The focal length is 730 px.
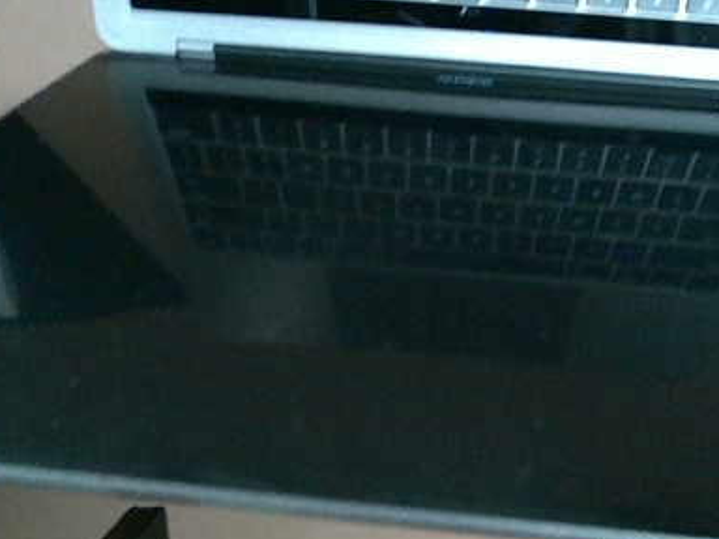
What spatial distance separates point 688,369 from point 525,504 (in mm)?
51

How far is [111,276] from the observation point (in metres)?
0.175

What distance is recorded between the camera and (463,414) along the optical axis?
0.444 ft

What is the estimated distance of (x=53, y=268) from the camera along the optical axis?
0.584 feet

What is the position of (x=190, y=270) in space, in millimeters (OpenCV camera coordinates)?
(-40, 0, 177)

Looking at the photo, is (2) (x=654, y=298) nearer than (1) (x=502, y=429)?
No

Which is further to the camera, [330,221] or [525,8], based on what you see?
[525,8]

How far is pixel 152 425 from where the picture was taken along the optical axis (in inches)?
5.31

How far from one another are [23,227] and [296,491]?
114 millimetres

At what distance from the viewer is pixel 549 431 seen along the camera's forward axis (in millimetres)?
131

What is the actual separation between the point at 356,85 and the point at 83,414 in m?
0.178

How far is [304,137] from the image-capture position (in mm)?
241

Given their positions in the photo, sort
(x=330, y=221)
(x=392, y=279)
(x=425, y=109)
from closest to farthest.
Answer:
(x=392, y=279)
(x=330, y=221)
(x=425, y=109)

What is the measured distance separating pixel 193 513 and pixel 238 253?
0.815 feet

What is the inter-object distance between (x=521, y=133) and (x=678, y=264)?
0.278 feet

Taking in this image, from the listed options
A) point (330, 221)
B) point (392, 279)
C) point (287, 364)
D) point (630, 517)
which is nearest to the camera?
point (630, 517)

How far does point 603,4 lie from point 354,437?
0.209m

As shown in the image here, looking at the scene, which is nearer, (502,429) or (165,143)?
(502,429)

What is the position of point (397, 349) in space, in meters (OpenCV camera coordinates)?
(0.008, 0.016, 0.151)

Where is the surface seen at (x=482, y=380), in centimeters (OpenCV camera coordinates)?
(2.4, 2.2, 14.3)

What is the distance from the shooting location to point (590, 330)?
15.5cm

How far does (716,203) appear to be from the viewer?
0.202 metres

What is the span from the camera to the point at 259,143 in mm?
238
